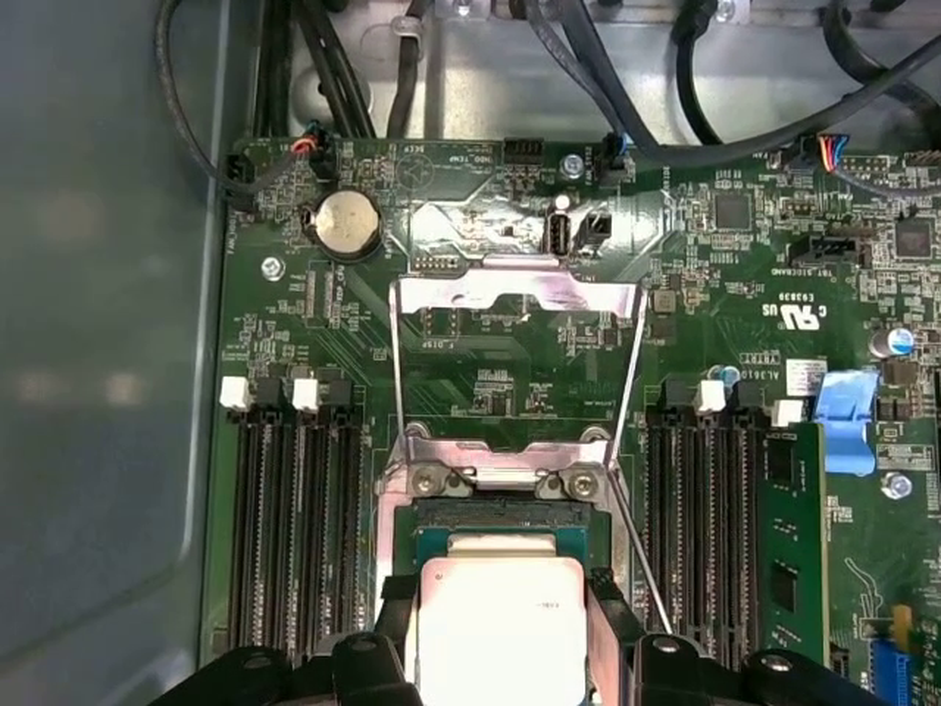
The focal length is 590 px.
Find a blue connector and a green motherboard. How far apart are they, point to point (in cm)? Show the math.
Blue connector: pixel (847, 390), depth: about 17.3 cm
Green motherboard: pixel (769, 268), depth: about 18.4 cm
Difference across the image: about 4.2 cm
Depth difference = 18.4 - 17.3 = 1.1 cm
Total distance = sqrt(difference across the image^2 + depth difference^2) = sqrt(4.2^2 + 1.1^2) = 4.3 cm
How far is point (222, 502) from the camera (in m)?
0.175
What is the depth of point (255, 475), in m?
0.175
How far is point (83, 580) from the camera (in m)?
0.124
